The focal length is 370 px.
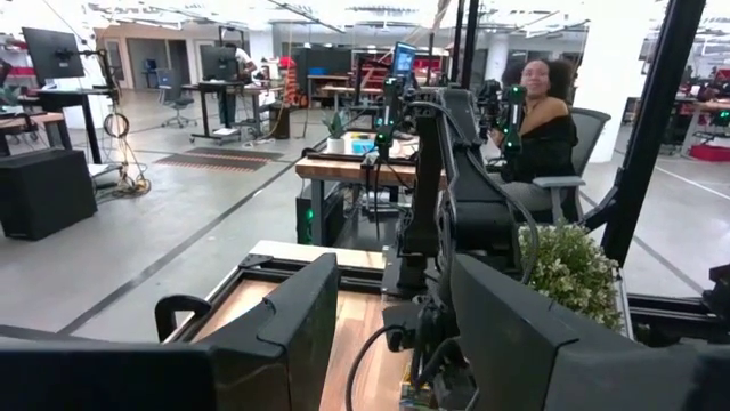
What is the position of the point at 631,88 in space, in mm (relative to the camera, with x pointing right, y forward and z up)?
(3241, 4489, 1475)

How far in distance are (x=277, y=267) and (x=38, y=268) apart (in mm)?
2565

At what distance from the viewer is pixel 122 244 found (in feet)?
9.127

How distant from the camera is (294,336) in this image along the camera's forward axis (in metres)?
0.061

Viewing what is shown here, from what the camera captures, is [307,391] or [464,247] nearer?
[307,391]

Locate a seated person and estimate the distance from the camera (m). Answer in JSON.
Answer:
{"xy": [545, 109], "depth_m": 2.025}

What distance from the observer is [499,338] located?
76mm

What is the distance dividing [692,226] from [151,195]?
17.336ft

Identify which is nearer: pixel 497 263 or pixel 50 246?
pixel 497 263

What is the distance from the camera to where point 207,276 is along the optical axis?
7.912 feet

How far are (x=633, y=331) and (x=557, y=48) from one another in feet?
16.692

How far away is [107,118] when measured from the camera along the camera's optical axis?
386.2cm

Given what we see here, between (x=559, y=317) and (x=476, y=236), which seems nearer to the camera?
(x=559, y=317)

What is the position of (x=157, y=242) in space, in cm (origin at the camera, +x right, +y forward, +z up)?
(-162.0, 283.9, -26.2)

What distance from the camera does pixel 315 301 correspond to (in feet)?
0.240

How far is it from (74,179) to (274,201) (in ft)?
5.409

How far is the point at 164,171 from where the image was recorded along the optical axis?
14.749 ft

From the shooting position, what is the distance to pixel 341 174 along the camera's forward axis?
5.896ft
